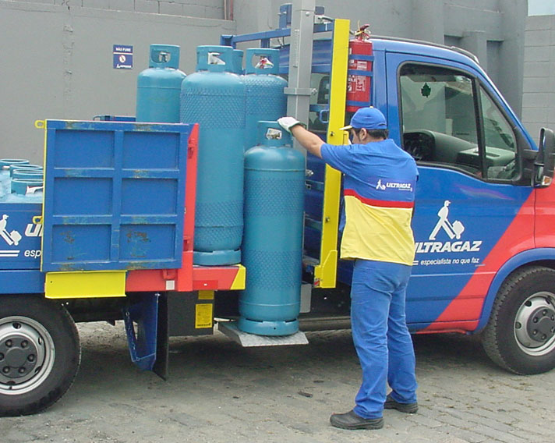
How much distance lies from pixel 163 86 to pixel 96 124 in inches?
34.0

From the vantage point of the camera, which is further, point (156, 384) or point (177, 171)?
point (156, 384)

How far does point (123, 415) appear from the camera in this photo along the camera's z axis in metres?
5.12

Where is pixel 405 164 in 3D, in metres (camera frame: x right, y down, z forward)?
(0.77, -0.34, 5.09)

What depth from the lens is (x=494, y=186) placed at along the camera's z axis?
5938mm

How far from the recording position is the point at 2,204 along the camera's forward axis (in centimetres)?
467

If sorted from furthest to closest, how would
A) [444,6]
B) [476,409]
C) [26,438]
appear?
[444,6], [476,409], [26,438]

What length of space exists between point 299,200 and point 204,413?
1.46m

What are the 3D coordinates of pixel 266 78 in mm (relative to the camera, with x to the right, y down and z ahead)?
(-76, -965, 5680)

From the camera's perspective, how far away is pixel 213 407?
532 cm

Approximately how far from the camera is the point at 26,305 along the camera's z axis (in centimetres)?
490

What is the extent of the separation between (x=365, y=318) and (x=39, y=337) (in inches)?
76.5

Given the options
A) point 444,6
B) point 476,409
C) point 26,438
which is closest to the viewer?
point 26,438

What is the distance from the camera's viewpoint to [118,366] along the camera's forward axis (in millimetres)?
6172

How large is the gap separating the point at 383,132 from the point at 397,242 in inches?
26.2

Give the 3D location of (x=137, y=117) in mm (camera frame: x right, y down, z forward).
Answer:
(-925, -688, 5562)

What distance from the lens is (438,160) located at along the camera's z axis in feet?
19.0

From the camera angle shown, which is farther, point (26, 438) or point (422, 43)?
point (422, 43)

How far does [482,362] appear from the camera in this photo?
671cm

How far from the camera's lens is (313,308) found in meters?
5.91

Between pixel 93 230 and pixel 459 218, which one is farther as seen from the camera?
pixel 459 218

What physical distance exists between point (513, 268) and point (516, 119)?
107 cm

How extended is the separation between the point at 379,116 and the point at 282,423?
1935 mm
